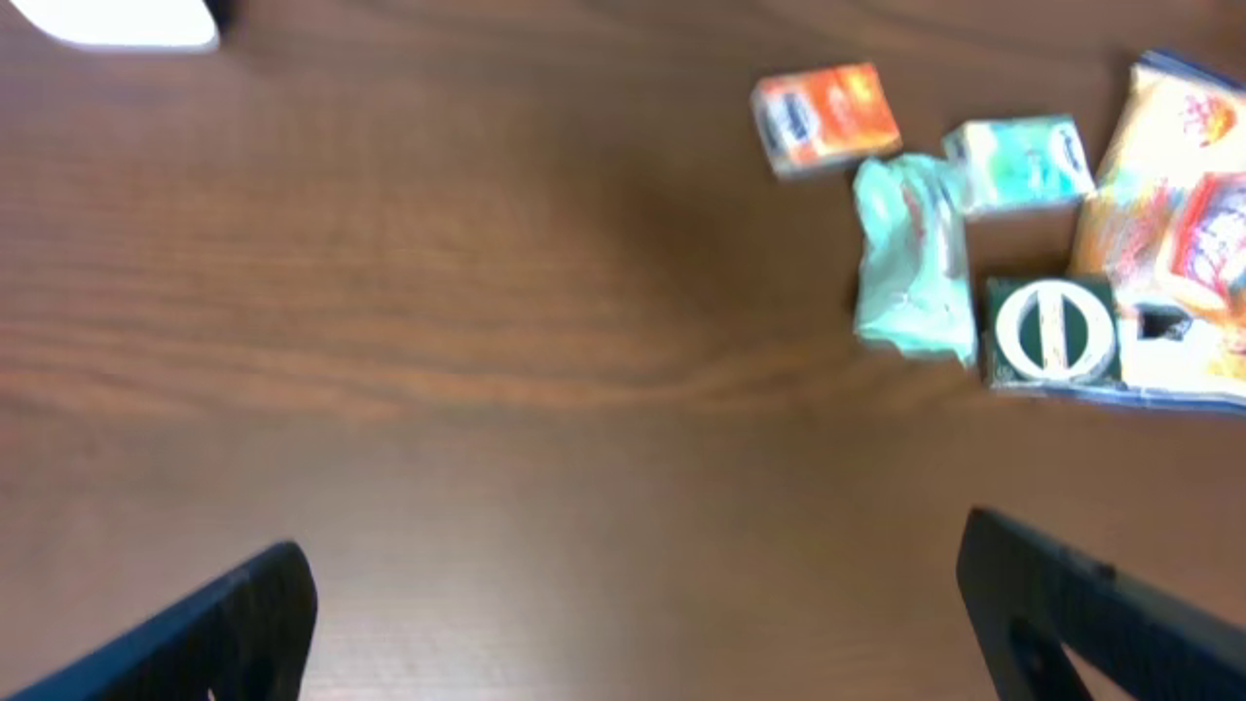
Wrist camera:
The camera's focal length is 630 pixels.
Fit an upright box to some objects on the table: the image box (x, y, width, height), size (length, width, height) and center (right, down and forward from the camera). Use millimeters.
1. light green plastic packet: [855, 154, 122, 212], [116, 68, 36], [165, -53, 369] mm
2. dark green square box: [985, 277, 136, 110], [69, 63, 38], [246, -8, 372] mm

